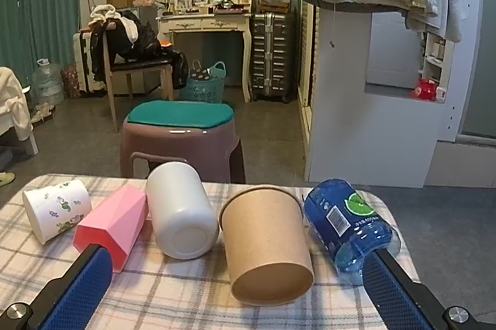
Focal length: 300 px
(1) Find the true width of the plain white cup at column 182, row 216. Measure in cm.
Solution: about 6.6 cm
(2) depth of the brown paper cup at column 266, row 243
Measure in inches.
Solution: about 9.3 in
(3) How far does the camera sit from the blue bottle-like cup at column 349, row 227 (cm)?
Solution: about 26.6 cm
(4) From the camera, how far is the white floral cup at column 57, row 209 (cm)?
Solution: about 31.0 cm
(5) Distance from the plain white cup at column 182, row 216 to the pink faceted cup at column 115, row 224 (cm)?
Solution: about 7.0 cm
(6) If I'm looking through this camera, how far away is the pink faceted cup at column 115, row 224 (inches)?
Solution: about 11.0 in
